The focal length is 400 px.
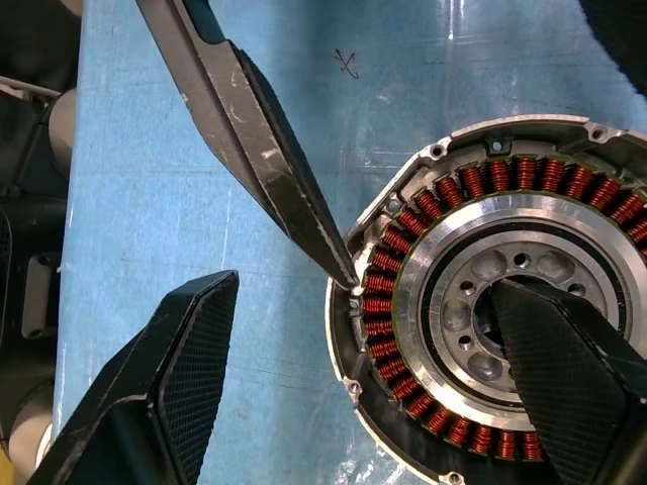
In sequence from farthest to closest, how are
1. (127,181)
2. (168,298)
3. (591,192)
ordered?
1. (127,181)
2. (591,192)
3. (168,298)

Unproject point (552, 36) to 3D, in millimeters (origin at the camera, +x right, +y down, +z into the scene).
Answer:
(76, -68, 129)

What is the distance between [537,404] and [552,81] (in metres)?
0.10

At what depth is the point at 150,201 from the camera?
170 mm

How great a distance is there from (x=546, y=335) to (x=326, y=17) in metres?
0.13

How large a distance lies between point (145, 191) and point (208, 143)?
0.337ft

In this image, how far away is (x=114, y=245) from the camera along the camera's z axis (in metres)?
0.17

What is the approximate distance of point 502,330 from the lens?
0.10 meters

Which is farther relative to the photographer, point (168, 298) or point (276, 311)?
point (276, 311)

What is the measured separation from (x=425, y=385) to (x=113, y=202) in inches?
5.81

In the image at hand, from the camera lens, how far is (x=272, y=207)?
0.09m

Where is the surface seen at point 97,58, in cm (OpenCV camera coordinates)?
(-10.0, -8.5, 18.0)

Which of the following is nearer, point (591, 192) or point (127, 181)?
point (591, 192)

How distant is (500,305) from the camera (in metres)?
0.10

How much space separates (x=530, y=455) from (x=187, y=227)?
0.454 feet

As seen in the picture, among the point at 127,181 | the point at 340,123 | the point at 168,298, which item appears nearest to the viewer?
the point at 168,298

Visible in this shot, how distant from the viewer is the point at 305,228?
0.09 m

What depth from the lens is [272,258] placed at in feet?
0.51

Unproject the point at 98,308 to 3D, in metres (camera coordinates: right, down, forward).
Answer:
(-0.097, 0.028, 0.177)

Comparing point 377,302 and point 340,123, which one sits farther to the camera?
point 340,123

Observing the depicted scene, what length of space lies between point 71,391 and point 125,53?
0.15 m

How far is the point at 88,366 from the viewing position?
17.8cm

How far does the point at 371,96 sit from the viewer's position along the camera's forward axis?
0.474ft
